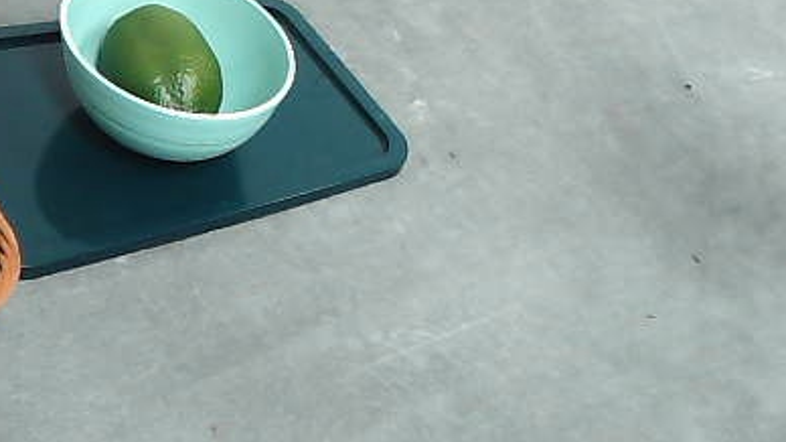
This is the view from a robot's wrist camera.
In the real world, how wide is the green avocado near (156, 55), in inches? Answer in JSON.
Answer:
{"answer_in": 2.4}
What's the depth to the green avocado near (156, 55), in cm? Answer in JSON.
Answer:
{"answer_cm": 45.9}
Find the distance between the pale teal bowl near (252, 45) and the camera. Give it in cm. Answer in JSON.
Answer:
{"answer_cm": 50.1}
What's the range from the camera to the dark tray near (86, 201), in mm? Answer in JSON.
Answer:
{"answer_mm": 455}
